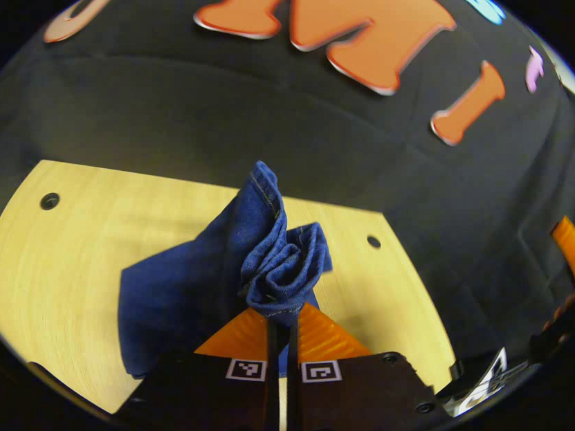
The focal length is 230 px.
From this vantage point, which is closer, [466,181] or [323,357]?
[323,357]

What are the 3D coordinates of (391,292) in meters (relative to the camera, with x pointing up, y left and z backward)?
(-0.244, -0.289, -0.530)

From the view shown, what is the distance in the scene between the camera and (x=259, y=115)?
388 mm

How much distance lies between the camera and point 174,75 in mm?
274

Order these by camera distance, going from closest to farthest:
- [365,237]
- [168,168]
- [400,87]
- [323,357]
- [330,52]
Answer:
[323,357], [330,52], [400,87], [168,168], [365,237]

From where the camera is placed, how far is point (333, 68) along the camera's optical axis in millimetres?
303

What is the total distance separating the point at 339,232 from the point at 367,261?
12.7 cm

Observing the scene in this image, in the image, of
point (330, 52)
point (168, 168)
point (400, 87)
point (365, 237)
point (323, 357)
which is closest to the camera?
point (323, 357)

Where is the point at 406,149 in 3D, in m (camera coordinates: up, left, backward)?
(0.191, -0.307, -0.486)

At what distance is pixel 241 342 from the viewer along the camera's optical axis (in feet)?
0.284

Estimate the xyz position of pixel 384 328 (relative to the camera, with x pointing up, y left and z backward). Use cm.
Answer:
(-31.5, -23.8, -43.9)

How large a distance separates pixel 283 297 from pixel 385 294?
51.7 cm

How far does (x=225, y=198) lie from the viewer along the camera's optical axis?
1.793 ft

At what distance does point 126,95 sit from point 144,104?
0.048 m

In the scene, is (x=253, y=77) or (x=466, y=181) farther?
(x=466, y=181)

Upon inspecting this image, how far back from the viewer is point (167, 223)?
43.3 centimetres

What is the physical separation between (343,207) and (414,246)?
1.438ft

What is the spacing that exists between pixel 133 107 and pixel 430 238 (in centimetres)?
107.6

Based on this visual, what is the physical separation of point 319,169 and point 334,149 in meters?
0.074

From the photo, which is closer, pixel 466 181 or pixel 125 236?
pixel 125 236

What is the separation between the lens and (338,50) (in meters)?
0.268

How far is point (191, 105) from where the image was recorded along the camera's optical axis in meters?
0.339

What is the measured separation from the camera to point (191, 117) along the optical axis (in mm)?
363
